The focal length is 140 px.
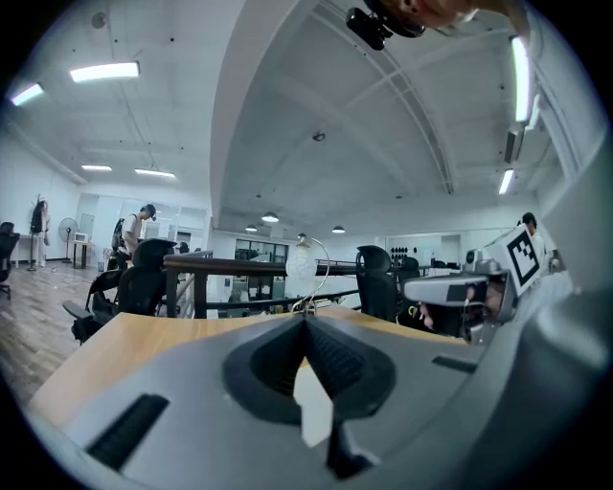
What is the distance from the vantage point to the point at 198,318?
57.0 centimetres

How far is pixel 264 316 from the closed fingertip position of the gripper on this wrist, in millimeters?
651

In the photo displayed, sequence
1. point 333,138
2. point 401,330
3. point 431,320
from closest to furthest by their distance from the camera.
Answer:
point 431,320
point 401,330
point 333,138

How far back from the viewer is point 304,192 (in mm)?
4562

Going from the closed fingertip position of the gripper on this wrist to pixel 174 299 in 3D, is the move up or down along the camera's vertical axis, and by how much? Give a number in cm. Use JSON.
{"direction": "down", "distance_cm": 21.3}

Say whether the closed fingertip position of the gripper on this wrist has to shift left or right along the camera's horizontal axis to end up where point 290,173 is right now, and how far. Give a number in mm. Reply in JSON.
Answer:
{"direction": "left", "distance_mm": 389}

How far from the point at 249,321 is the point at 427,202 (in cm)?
570.5

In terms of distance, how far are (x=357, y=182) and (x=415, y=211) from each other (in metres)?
2.378

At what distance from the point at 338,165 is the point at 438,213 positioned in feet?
12.050

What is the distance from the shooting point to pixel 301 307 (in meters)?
0.617

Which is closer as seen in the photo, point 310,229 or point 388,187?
point 388,187

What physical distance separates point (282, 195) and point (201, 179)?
273.1cm

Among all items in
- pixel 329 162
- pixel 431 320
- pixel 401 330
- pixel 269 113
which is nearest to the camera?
pixel 431 320

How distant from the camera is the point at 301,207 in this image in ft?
18.250

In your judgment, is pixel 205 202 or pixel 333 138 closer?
pixel 333 138

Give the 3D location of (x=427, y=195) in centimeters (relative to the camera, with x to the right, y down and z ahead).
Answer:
(410.7, -163.0, 384.2)

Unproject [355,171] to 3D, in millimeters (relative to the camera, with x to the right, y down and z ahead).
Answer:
(1306, -1869, 3370)

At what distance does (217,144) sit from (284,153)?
197.0 cm

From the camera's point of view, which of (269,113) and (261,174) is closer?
(269,113)

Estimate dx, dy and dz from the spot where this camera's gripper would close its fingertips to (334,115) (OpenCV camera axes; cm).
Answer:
(48.2, -218.7, 177.5)

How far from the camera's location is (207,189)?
388.0cm

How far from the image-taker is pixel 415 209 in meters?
4.165

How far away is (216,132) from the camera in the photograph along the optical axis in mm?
1049

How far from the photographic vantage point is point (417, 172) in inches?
117.55

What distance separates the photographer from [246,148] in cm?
266.7

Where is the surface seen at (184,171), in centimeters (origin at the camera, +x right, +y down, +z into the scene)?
(-370.4, -223.3, 338.6)

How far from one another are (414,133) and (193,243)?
6.064 meters
